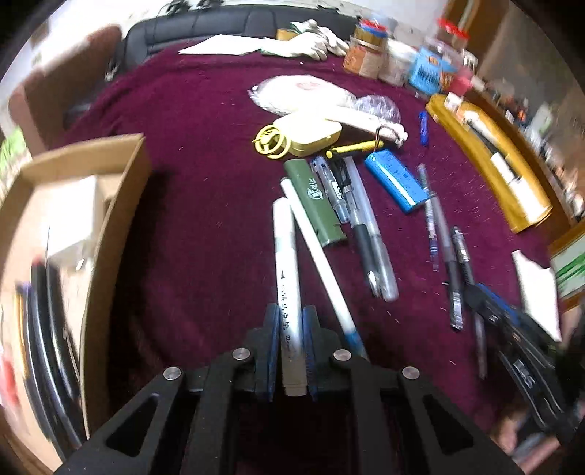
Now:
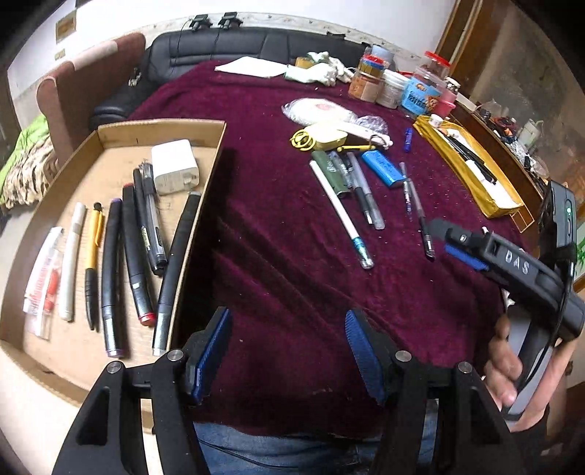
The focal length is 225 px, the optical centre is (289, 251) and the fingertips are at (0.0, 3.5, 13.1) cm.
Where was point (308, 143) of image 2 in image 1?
[280, 146]
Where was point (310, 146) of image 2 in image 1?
[284, 151]
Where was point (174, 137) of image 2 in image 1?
[90, 168]
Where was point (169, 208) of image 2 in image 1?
[77, 295]
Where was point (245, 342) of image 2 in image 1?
out of view
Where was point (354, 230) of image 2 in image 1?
[347, 314]
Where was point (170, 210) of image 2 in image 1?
[78, 298]
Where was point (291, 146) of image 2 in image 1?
[255, 152]
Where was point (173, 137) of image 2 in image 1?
[88, 168]
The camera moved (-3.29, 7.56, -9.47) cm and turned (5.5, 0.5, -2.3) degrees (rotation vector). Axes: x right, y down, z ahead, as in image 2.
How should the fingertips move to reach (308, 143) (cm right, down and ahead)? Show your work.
Match in image 1: (280, 146)
Lens distortion: too large to triangulate
Depth by eye: about 28.6 cm
Right of the camera: about 2.7 cm
Down from the camera: about -15.1 cm
From the fingertips = (right, down, depth) - fingertips = (2.7, -15.1, 28.6) - (0.0, 3.5, 13.1) = (2.7, -18.6, 15.5) cm
Between the fingers? no
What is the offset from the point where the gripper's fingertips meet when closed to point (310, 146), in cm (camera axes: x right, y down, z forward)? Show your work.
Match in image 1: (284, 151)
Lens distortion: too large to triangulate
Depth by eye: about 28.1 cm
Right of the camera: about 2.9 cm
Down from the camera: about -14.3 cm
From the fingertips = (right, down, depth) - fingertips = (2.9, -14.3, 28.1) - (0.0, 3.5, 13.1) = (2.9, -17.8, 15.0) cm
Between the fingers? no
